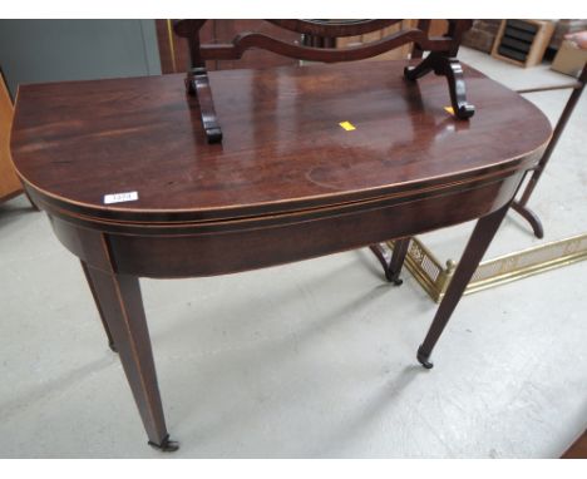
<question>Give me the width of the d-shaped fold-over table top at (264, 178), please.
a) 102cm b) 16cm c) 55cm d) 29cm</question>
<answer>a)</answer>
<question>Quick question, how long is the table apron?
a) 86cm b) 449cm c) 149cm d) 258cm</question>
<answer>a)</answer>
<question>dist the table apron at (279, 236) to the d-shaped fold-over table top at (264, 178)?
a) 7cm b) 11cm</question>
<answer>b)</answer>
<question>Along the viewing direction, how far away is the table apron?
a) 54cm b) 110cm c) 460cm d) 225cm</question>
<answer>b)</answer>
